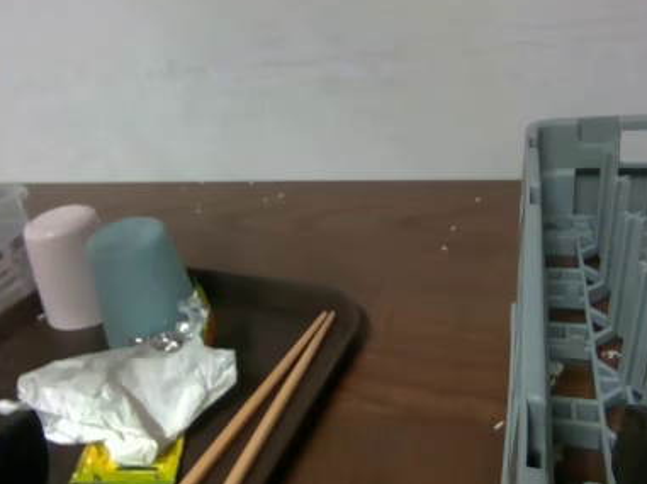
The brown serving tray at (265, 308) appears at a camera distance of 0.44 m.
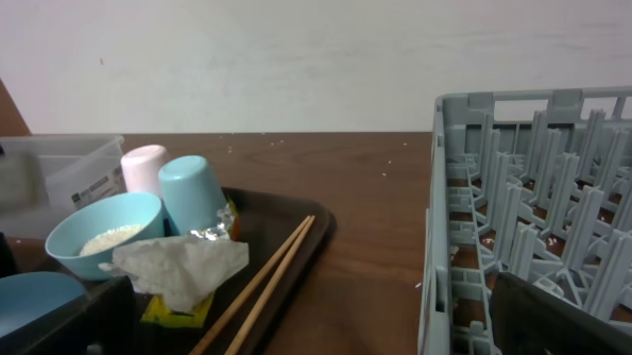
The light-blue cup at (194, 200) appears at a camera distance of 0.38 m.
